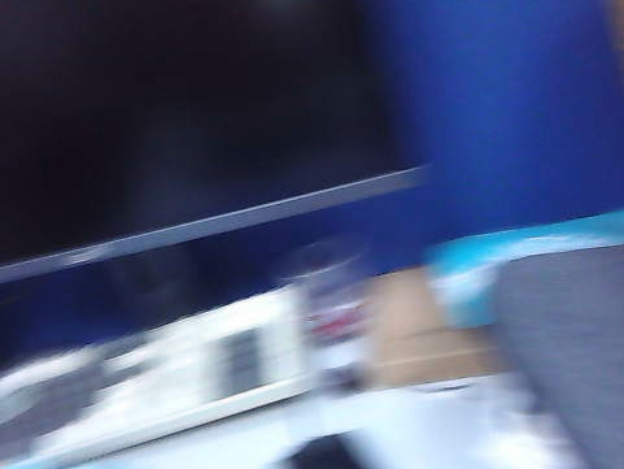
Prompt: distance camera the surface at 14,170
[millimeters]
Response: 529

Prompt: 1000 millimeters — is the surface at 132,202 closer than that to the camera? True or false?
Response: True.

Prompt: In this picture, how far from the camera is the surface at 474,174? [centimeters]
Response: 60.0

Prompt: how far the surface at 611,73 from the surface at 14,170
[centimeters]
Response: 54.0

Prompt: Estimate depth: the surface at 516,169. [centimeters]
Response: 59.3

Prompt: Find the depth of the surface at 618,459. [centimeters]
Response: 27.9

